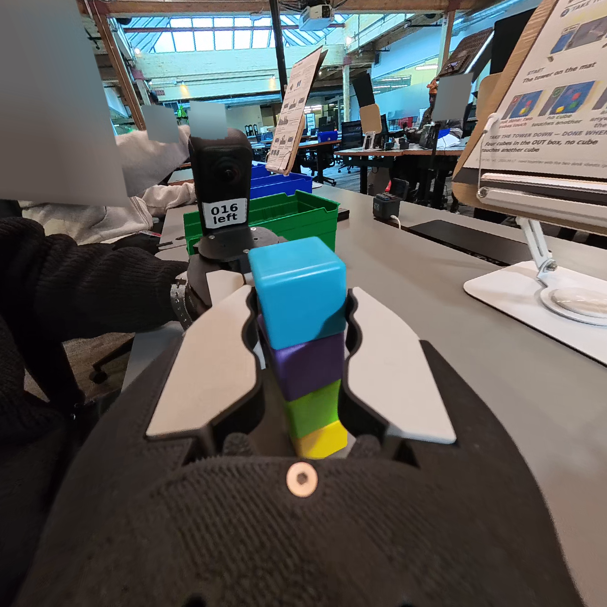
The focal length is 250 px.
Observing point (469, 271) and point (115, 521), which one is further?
point (469, 271)

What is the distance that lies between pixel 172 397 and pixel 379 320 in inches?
3.03

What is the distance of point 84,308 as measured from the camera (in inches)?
12.24

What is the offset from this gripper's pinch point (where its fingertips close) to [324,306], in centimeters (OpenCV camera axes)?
(1.1, 0.8, -2.3)

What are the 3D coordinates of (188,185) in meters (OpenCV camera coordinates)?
(-0.532, -0.547, 1.183)

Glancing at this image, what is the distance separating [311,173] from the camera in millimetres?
4756

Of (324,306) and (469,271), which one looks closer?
(324,306)

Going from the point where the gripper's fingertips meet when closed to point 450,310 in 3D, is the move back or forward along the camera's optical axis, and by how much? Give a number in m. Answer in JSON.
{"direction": "forward", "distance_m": 0.201}

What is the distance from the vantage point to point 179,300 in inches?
11.57

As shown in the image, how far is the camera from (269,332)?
12.3cm

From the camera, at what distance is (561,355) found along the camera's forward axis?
26.7 cm

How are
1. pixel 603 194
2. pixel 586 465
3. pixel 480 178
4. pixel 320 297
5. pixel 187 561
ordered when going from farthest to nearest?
1. pixel 480 178
2. pixel 603 194
3. pixel 586 465
4. pixel 320 297
5. pixel 187 561

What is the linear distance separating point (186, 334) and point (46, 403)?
318mm

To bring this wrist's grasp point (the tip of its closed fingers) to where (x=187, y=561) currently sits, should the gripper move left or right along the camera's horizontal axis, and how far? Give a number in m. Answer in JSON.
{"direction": "left", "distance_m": 0.018}

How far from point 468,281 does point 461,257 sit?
0.097m

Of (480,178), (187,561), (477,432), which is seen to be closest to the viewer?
(187,561)

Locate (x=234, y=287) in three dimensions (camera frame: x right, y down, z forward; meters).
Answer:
(-0.052, -0.012, 0.191)

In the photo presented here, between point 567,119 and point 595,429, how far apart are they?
0.908 feet

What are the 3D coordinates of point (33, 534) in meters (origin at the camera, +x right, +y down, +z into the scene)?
(-0.200, 0.172, 0.189)

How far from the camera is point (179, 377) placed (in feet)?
0.250

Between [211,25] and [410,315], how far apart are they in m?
7.385

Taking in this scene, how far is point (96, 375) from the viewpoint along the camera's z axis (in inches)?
48.81

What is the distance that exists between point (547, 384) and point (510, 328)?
83mm

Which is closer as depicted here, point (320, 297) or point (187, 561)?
point (187, 561)

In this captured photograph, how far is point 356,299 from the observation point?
4.59 inches

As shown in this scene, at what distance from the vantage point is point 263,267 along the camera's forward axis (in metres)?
0.118

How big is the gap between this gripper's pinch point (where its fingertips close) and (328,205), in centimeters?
42.3
